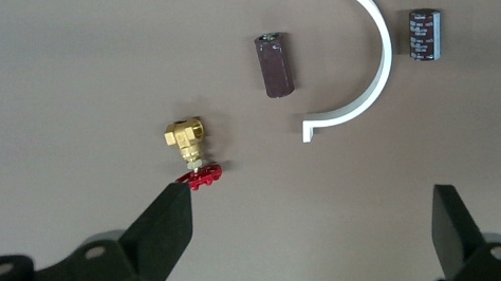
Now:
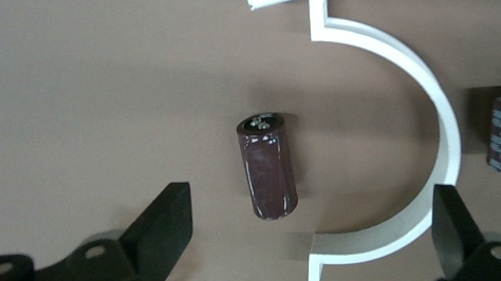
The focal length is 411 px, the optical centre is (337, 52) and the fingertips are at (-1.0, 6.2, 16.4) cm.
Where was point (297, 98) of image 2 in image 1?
[291, 22]
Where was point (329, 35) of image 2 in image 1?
out of view
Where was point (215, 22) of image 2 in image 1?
out of view
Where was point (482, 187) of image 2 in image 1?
[407, 73]
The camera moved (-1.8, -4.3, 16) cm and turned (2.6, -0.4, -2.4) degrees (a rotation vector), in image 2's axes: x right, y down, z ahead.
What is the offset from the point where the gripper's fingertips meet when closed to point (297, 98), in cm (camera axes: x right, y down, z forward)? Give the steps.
Match in image 1: (291, 22)
Lens distortion: small
Corrected for the turn = (291, 22) rotated by (-2.6, 0.4, 2.4) degrees = (295, 39)
Parallax in y = 39 - 98 = -59 px
Pixels from centre = 39 - 52 = -13 px
Depth = (focal length * move down - pixels from centre * move ahead) / parallax = (411 * (-4.3) - (-13) * 16) / (-59) = (-1767.3 - (-208)) / (-59) = -1559.3 / (-59) = 26.4 cm
Right of the camera = (x - centre x) * depth / focal length = (297 - 337) * 26.4 / 411 = -2.6 cm
Down from the camera = (y - centre y) * depth / focal length = (98 - 52) * 26.4 / 411 = 3.0 cm
Offset = (right, down, depth) - fingertips = (-2.6, 3.0, 26.4) - (-1.0, 6.2, 16.4) = (-1.6, -3.2, 10.0) cm
Would closing now pinch that exact spot? no
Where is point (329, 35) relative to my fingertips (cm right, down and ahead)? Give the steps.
Match in image 1: out of view, so can't triangulate
Estimated depth ≈ 22.6 cm
Right of the camera = (x - centre x) * depth / focal length = (329 - 337) * 22.6 / 411 = -0.4 cm
Down from the camera = (y - centre y) * depth / focal length = (35 - 52) * 22.6 / 411 = -0.9 cm
Offset = (right, down, depth) - fingertips = (-0.4, -0.9, 22.6) - (-1.0, 6.2, 16.4) = (0.6, -7.1, 6.2) cm
Would closing now pinch that exact spot? no
